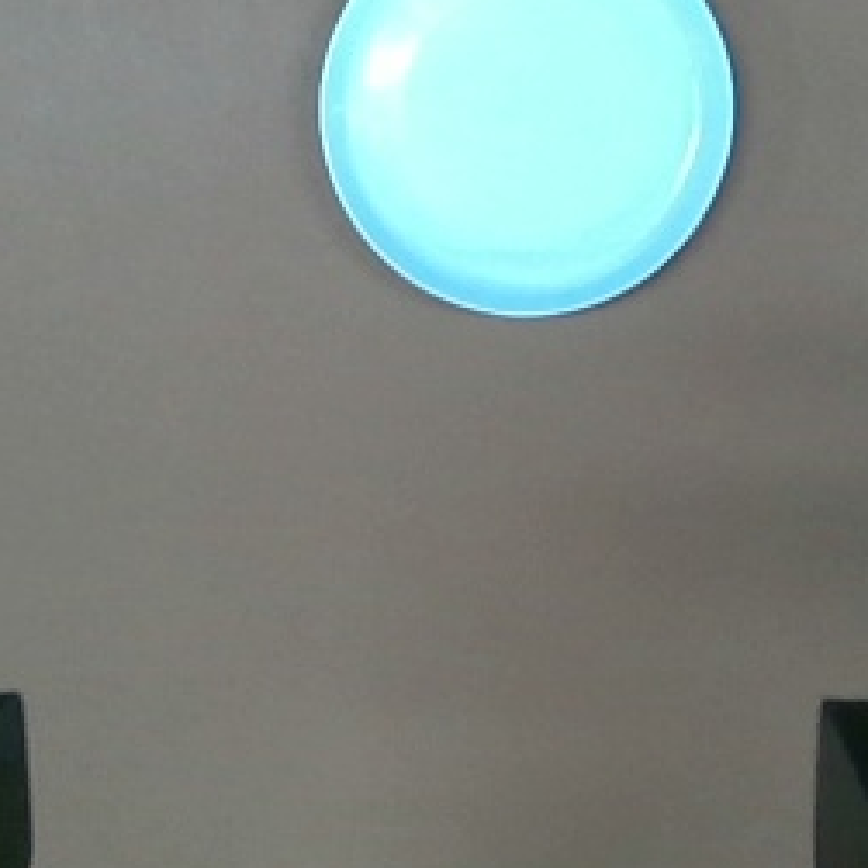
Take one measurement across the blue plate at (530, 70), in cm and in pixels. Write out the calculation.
Real span ≈ 18.5 cm
Opposite edges: (323, 108), (731, 108)
Apparent span = 731 - 323 = 408 px
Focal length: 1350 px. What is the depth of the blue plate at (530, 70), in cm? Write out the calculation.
Distance from the camera = focal length × real span / apparent span = 1350 × 18.5 / 408 = 61.2 cm
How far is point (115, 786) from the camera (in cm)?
65.4
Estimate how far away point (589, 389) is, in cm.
63.3
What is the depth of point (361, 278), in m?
0.631
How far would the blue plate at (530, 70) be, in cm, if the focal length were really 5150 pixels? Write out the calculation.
Distance from the camera = focal length × real span / apparent span = 5150 × 18.5 / 408 = 233.5 cm
